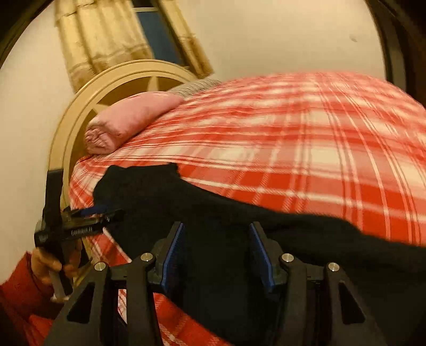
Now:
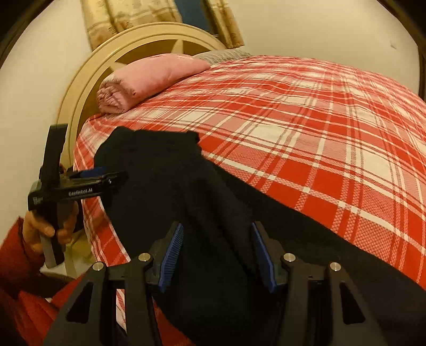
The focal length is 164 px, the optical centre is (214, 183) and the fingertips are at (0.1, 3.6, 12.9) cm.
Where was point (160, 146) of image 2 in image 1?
[149, 178]
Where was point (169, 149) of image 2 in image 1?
[156, 179]
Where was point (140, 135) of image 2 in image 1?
[131, 171]
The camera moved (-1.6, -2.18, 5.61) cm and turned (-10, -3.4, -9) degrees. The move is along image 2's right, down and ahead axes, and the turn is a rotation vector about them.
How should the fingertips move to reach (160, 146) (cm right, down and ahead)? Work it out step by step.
In image 1: (149, 178)
Lens distortion: small
Without the rotation = (149, 178) rotated by (10, 3.4, 9) degrees = (162, 140)
Parallax in y = 140 − 146 = -6 px, too small to triangulate
Depth by eye ≈ 23.2 cm
Right of the camera ≈ -8.1 cm
Down from the camera ≈ -5.5 cm
Offset = (right, down, depth) − fingertips = (-8.1, -5.5, 23.2) − (0.1, 3.6, 12.9) = (-8.2, -9.1, 10.3) cm
Is that point where the fingertips would close? no
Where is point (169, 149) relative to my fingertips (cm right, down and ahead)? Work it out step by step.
In image 1: (156, 179)
Lens distortion: small
Without the rotation = (156, 179) rotated by (10, 3.4, 9) degrees = (169, 142)
Parallax in y = 142 − 149 = -7 px, too small to triangulate
Depth by eye ≈ 21.8 cm
Right of the camera ≈ -6.2 cm
Down from the camera ≈ -4.7 cm
Offset = (right, down, depth) − fingertips = (-6.2, -4.7, 21.8) − (0.1, 3.6, 12.9) = (-6.3, -8.3, 8.9) cm
Is that point where the fingertips would close? no
